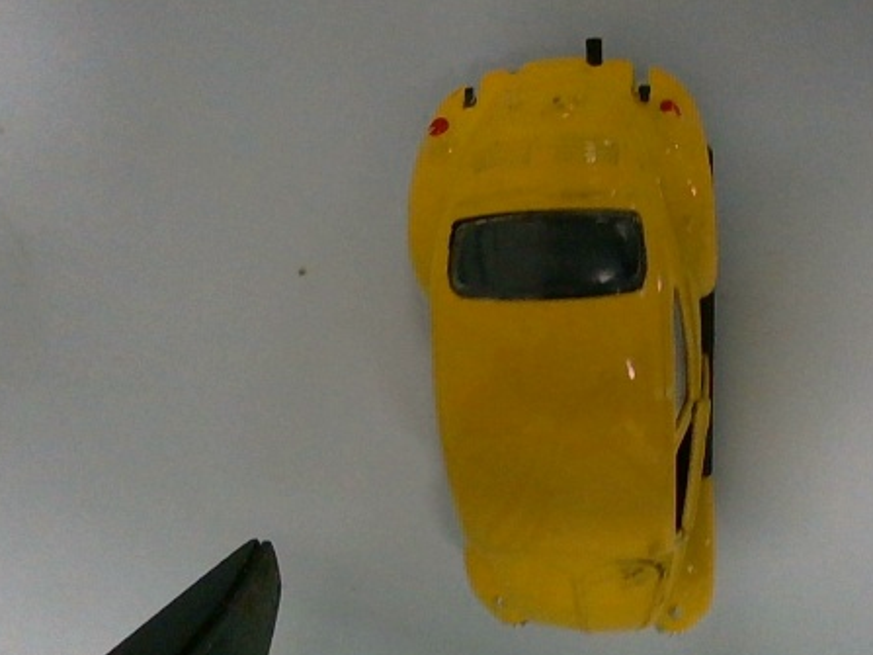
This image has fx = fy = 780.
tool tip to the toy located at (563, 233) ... 1.6 in
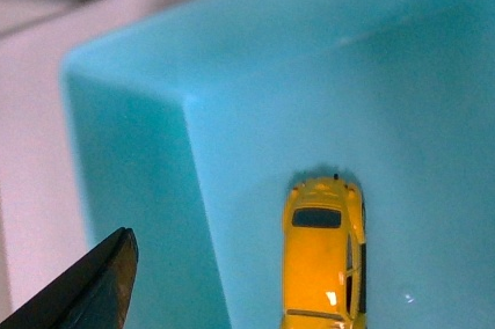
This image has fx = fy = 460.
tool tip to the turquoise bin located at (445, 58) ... 7.8 in
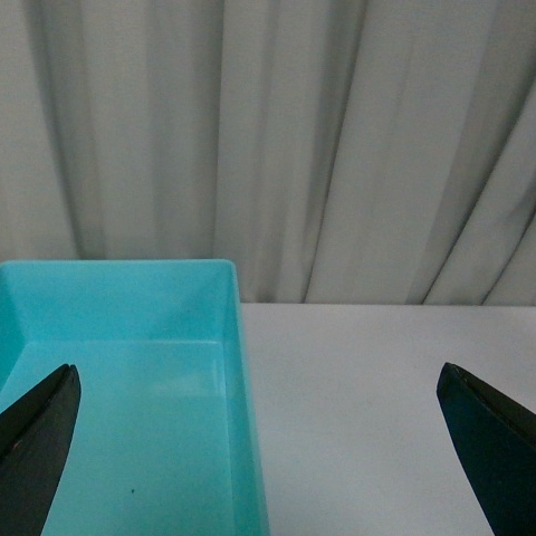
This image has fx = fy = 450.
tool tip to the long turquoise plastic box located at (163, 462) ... 11.8 in
